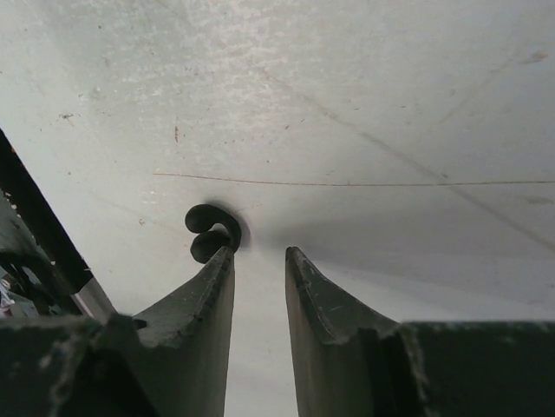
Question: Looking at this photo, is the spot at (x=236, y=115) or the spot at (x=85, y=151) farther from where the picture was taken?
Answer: the spot at (x=85, y=151)

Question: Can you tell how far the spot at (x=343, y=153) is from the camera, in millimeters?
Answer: roughly 119 millimeters

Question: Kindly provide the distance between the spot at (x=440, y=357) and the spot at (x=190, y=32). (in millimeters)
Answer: roughly 114 millimeters

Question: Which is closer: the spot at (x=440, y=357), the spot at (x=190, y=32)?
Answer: the spot at (x=440, y=357)

